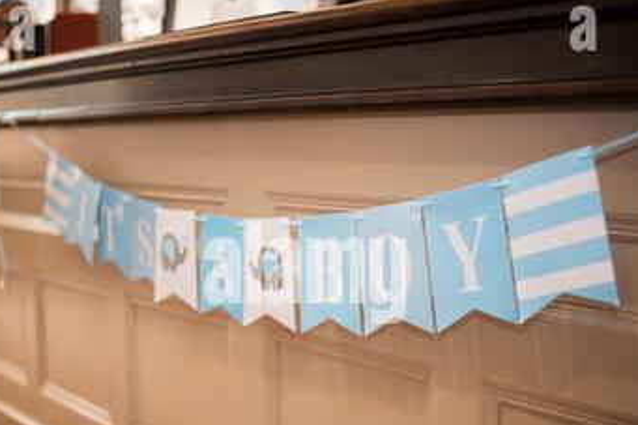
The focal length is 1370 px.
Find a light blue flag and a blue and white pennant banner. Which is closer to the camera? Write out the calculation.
Light blue flag: pixel (558, 233), depth ~ 197.3 cm
Blue and white pennant banner: pixel (358, 249), depth ~ 225.4 cm
Comparison: 197.3 < 225.4
Closer to the camera: light blue flag
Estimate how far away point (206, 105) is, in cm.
257.7
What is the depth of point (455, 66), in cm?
208.8
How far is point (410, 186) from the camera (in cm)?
223.8
